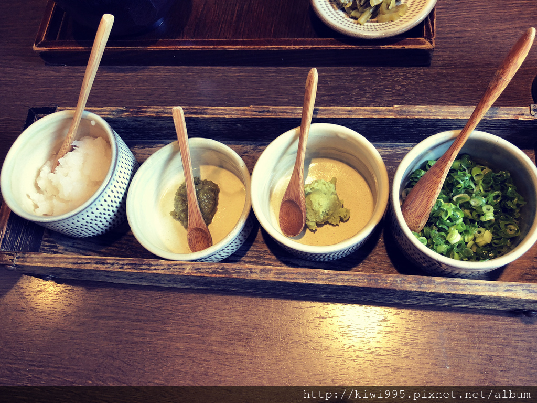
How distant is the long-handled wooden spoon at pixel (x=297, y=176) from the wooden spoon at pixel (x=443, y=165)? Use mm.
73
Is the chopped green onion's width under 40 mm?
No.
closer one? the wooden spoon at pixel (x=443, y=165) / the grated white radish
wooden spoon
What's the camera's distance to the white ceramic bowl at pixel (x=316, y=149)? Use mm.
265
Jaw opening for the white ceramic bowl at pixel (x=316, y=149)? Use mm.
75
